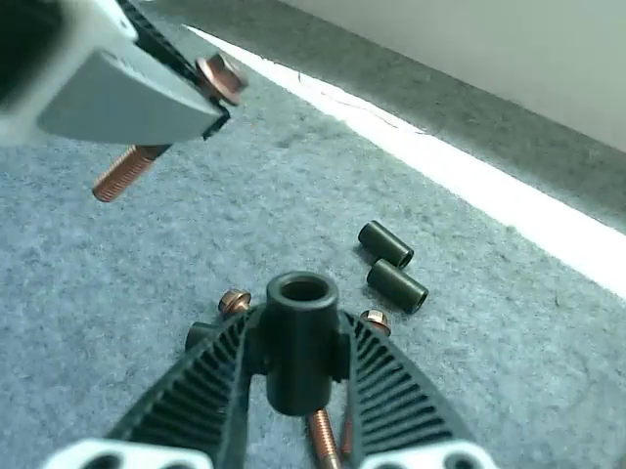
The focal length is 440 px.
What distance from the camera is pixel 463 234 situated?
31.3cm

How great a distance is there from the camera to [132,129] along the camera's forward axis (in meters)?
0.118

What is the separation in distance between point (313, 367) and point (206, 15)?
0.539 m

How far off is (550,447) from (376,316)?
0.104 m

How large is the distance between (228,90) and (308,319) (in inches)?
3.45

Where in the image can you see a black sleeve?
[298,294]

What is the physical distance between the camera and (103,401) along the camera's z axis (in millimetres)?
213

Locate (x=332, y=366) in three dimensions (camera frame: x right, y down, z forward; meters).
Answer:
(0.002, 0.036, 0.119)

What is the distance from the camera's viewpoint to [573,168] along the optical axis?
0.379 meters

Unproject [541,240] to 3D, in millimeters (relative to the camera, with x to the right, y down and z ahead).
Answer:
(154, 4, 315)

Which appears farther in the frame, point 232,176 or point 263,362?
point 232,176

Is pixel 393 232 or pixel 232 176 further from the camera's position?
pixel 232 176

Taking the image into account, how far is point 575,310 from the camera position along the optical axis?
10.80 inches

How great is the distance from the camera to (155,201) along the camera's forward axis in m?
0.310

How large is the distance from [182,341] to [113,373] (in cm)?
3.5

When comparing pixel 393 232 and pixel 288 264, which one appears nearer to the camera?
pixel 288 264

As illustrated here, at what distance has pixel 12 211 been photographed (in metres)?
0.293

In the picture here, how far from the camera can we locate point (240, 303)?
0.794ft
